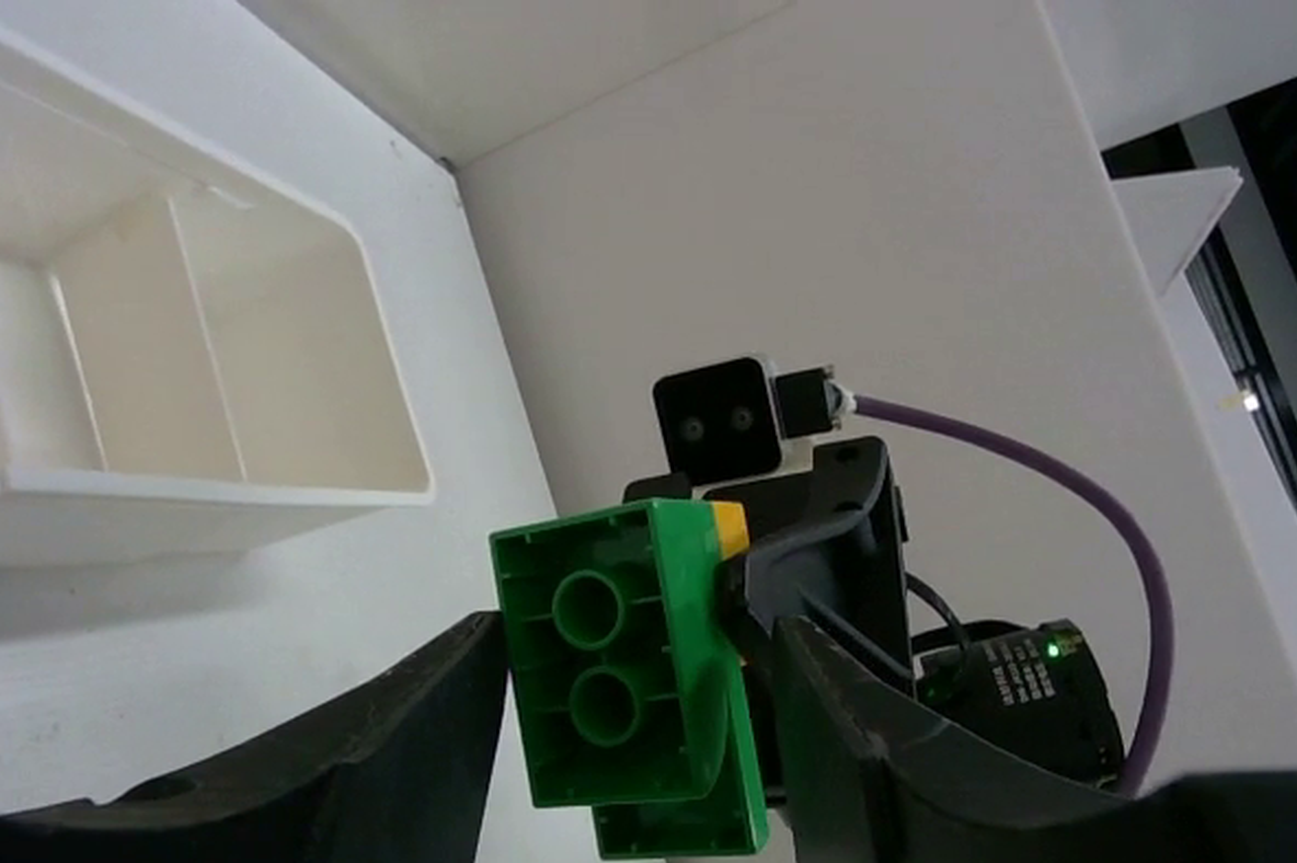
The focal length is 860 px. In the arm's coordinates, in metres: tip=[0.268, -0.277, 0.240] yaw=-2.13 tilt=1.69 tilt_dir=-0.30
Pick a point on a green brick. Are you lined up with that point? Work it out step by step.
Green brick: at (614, 658)
Where the gripper would land, going straight down: (650, 631)
Offset right in the image: about -0.003 m
Offset up in the image: about -0.007 m
Image right, in the arm's axes = (cos(yaw), sin(yaw)) = (cos(-2.13), sin(-2.13)) = (-0.531, -0.848)
Image up, in the arm's axes = (-sin(yaw), cos(yaw)) = (0.848, -0.531)
Move = offset right * image right + offset up * image up = -0.003 * (-0.531, -0.848) + (-0.007) * (0.848, -0.531) = (-0.004, 0.006) m
Goal = tip + move = (0.268, -0.277) + (-0.004, 0.006) = (0.264, -0.271) m
Distance to move = sqrt((-0.004)^2 + 0.006^2) = 0.007 m
Lined up (within 0.02 m)? 0.007 < 0.02, so yes
